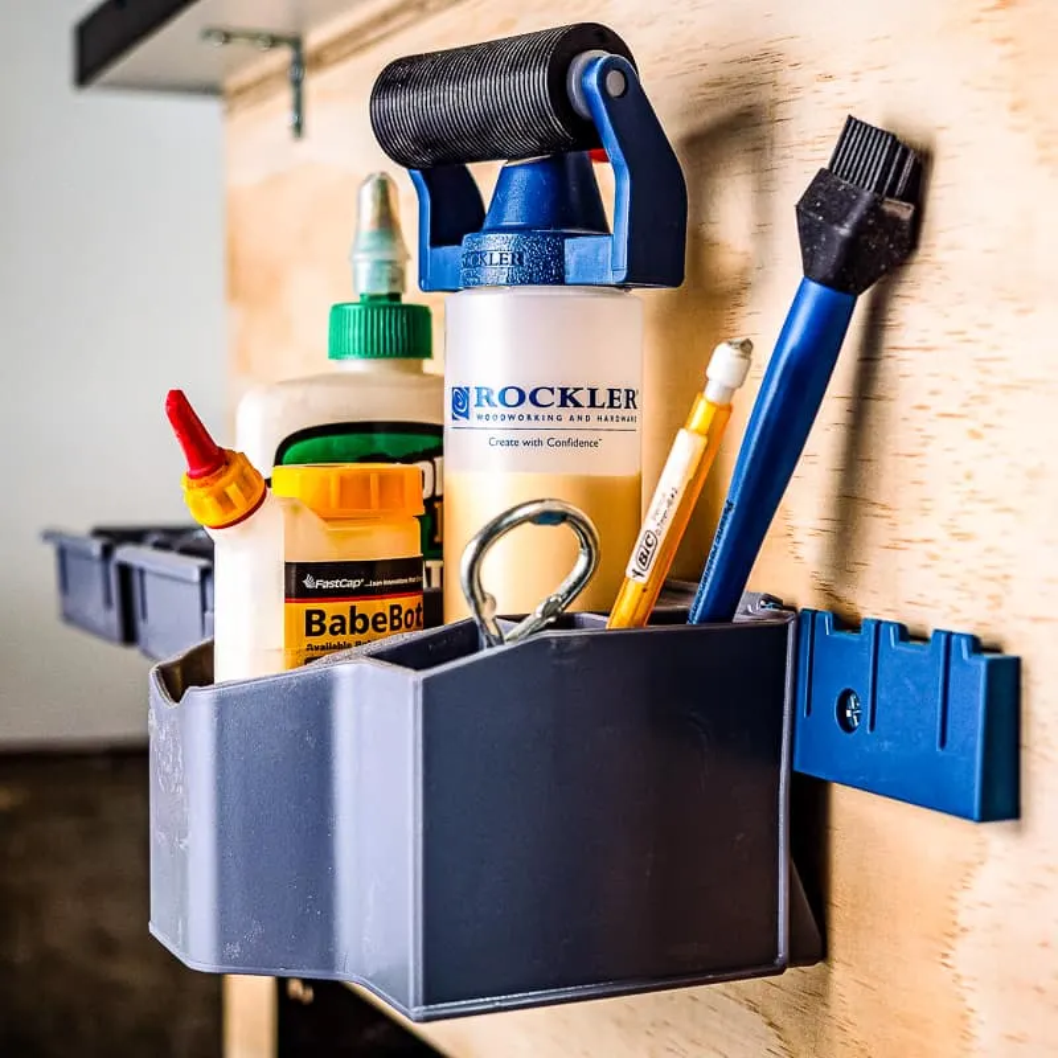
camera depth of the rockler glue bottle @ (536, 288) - 0.62 m
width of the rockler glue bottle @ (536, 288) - 0.07 m
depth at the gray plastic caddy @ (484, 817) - 0.56 m
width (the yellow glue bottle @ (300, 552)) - 0.07 m
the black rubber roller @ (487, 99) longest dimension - 0.07 m
